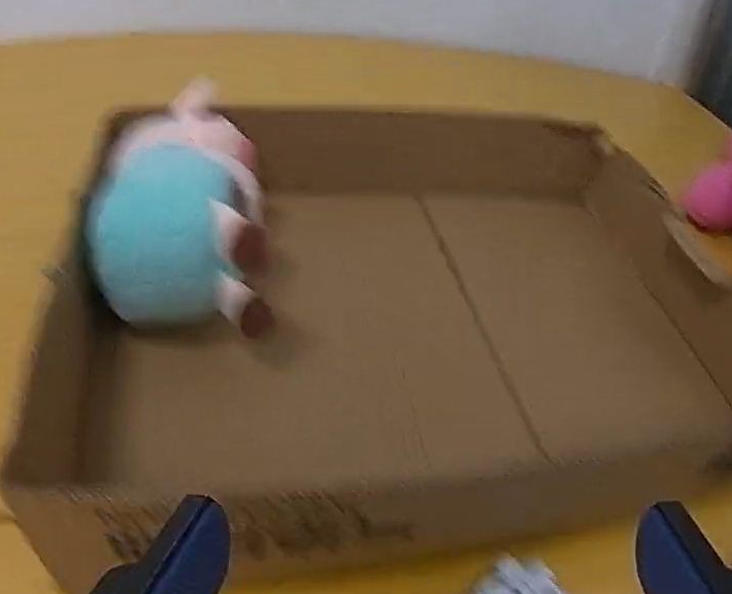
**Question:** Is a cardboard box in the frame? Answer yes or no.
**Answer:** Yes

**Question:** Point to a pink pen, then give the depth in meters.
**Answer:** No pink pen visible

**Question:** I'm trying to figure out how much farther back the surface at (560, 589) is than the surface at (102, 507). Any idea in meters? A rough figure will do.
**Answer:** 0.07

